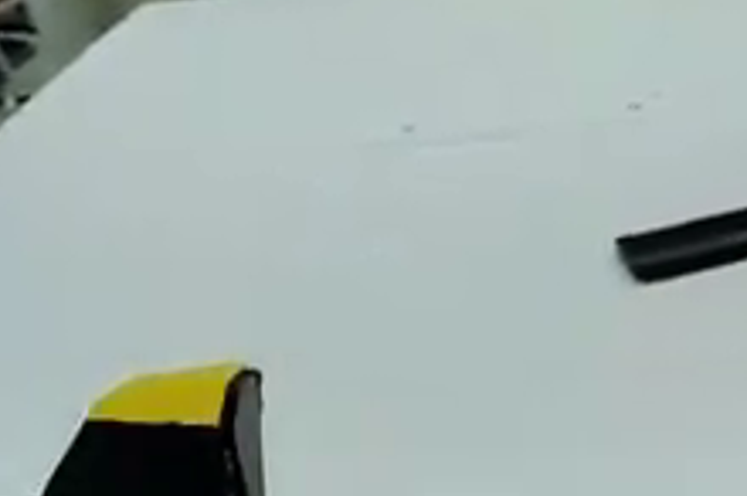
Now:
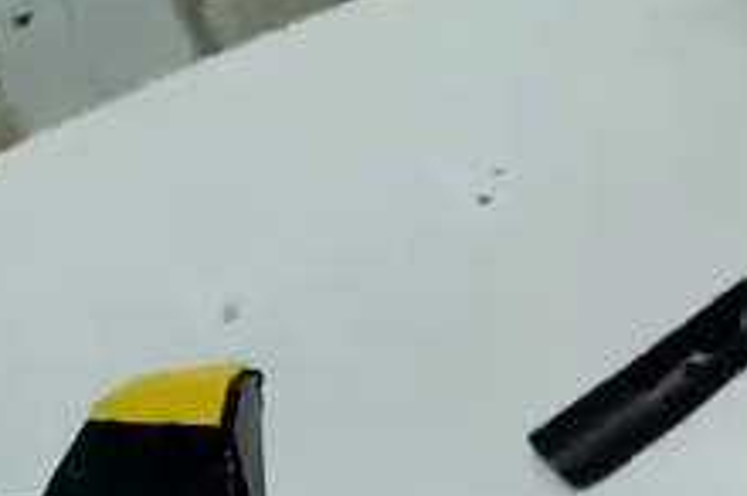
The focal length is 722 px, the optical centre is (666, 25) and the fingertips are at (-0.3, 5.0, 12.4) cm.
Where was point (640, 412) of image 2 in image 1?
[709, 249]
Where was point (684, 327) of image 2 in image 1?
out of view
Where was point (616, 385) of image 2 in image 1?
[697, 227]
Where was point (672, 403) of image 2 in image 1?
[735, 249]
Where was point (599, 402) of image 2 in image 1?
[680, 234]
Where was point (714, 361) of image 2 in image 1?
out of view
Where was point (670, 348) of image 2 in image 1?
[745, 216]
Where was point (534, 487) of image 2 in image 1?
[609, 280]
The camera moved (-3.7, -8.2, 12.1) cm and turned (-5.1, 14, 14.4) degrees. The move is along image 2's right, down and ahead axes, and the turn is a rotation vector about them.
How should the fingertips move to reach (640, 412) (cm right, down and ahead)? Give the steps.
In image 1: (709, 249)
Lens distortion: too large to triangulate
Estimated depth ~ 30.1 cm
Right of the camera ~ -1.2 cm
Down from the camera ~ 18.0 cm
From the fingertips = (right, down, depth) - fingertips = (-1.2, 18.0, 30.1) - (-0.3, 5.0, 12.4) = (-0.9, 13.0, 17.7) cm
Between the fingers? no
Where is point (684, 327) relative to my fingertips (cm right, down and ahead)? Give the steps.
In image 1: out of view, so can't triangulate
Estimated depth ~ 34.7 cm
Right of the camera ~ 0.9 cm
Down from the camera ~ 15.5 cm
From the fingertips = (right, down, depth) - fingertips = (0.9, 15.5, 34.7) - (-0.3, 5.0, 12.4) = (1.2, 10.5, 22.3) cm
Between the fingers? no
